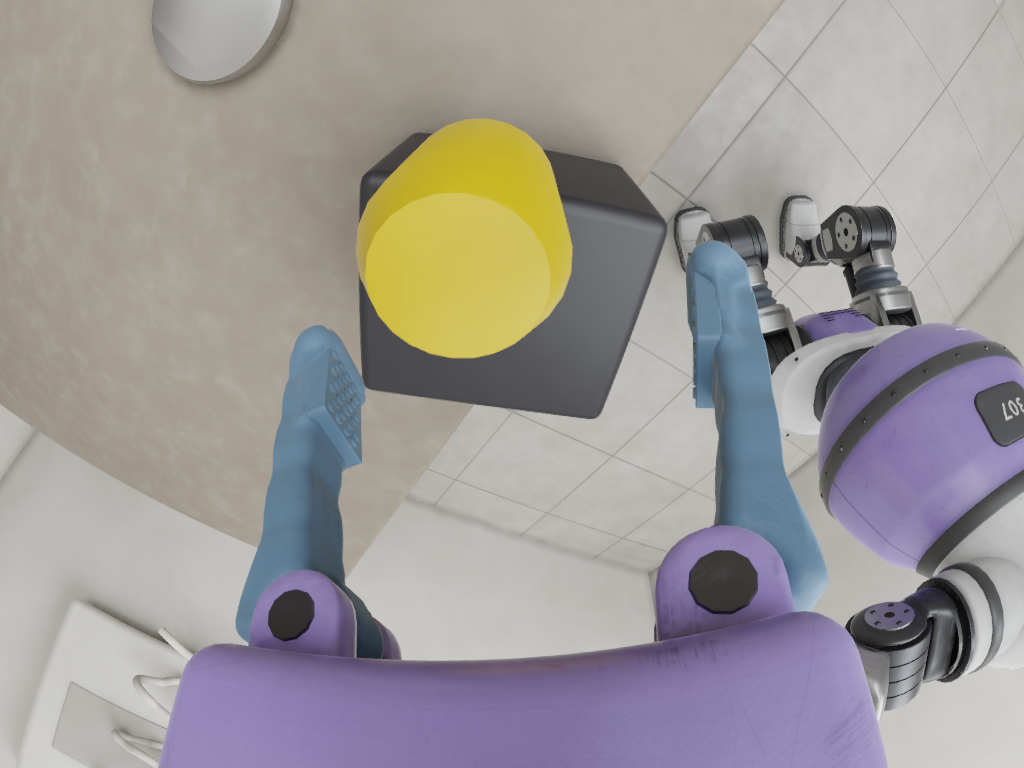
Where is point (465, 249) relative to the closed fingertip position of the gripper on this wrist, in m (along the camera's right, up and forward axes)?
(-0.016, 0.029, 0.027)

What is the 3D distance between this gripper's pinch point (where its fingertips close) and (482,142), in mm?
92

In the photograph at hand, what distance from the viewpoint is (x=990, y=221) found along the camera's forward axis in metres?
1.01

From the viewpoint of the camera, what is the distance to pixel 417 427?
617 millimetres

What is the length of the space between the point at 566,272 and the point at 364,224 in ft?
0.27

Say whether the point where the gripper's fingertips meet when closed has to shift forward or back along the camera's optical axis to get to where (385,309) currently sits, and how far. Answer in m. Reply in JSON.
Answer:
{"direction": "forward", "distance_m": 0.043}

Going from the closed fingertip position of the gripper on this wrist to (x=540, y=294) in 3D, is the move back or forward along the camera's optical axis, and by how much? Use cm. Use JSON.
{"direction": "forward", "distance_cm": 3.8}

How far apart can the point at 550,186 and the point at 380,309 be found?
0.280ft

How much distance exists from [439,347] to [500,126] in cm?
12.6

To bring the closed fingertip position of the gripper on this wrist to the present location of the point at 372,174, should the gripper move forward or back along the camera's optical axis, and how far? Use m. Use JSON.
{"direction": "forward", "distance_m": 0.123}

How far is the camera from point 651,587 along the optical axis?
7.676ft

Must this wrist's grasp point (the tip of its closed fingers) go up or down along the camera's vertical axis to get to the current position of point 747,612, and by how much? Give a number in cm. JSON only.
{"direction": "down", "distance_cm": 4.7}

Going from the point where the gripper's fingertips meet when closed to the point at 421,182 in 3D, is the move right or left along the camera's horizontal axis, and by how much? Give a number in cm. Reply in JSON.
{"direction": "left", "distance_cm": 3.2}

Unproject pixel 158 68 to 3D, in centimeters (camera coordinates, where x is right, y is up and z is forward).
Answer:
(-36.1, 32.2, 30.3)

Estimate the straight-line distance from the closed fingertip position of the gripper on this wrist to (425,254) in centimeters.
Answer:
5.0

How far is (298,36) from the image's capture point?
12.15 inches

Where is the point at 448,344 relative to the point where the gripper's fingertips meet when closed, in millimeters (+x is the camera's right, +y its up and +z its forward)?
(-25, -3, 54)

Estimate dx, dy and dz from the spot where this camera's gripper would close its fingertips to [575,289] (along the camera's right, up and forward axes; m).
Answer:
(0.042, 0.044, 0.170)

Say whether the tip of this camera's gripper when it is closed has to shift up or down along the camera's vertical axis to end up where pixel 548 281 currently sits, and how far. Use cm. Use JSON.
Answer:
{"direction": "up", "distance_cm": 1.9}

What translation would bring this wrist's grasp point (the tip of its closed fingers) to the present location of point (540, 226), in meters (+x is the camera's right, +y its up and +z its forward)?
(0.010, 0.037, 0.026)
